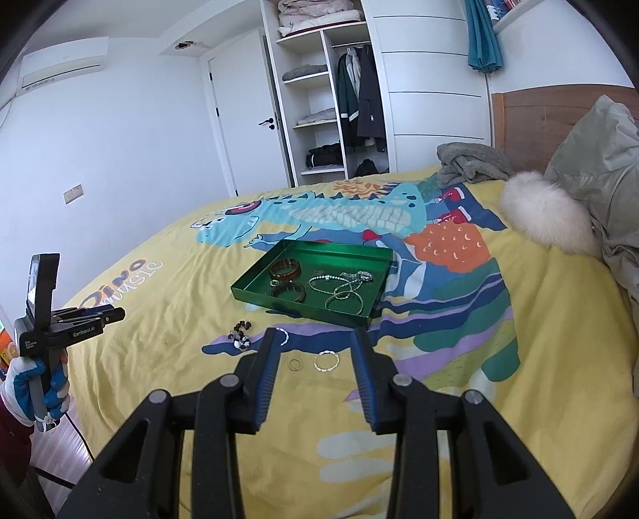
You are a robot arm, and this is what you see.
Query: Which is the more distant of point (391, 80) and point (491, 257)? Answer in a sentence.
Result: Between point (491, 257) and point (391, 80), the one that lies farther from the camera is point (391, 80).
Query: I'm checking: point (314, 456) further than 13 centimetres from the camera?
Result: Yes.
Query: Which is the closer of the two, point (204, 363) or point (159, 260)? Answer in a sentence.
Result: Of the two, point (204, 363) and point (159, 260), the one nearest the camera is point (204, 363).
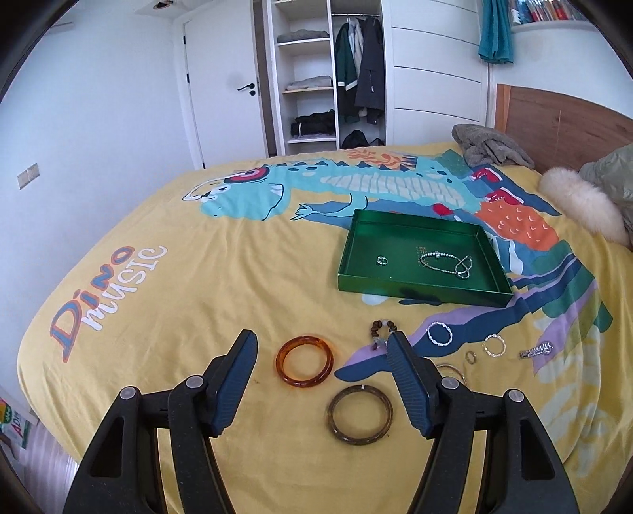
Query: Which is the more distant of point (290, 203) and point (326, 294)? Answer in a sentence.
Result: Between point (326, 294) and point (290, 203), the one that lies farther from the camera is point (290, 203).
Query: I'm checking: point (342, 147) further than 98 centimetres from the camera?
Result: Yes.
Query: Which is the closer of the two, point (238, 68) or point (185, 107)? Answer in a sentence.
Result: Of the two, point (238, 68) and point (185, 107), the one nearest the camera is point (238, 68).
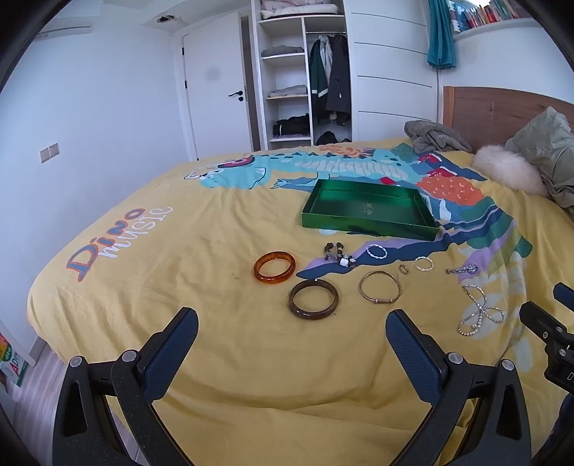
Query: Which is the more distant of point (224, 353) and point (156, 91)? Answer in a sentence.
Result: Between point (156, 91) and point (224, 353), the one that lies farther from the camera is point (156, 91).
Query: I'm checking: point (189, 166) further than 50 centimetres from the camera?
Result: Yes.
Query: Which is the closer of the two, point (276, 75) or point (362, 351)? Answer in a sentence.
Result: Of the two, point (276, 75) and point (362, 351), the one nearest the camera is point (362, 351).
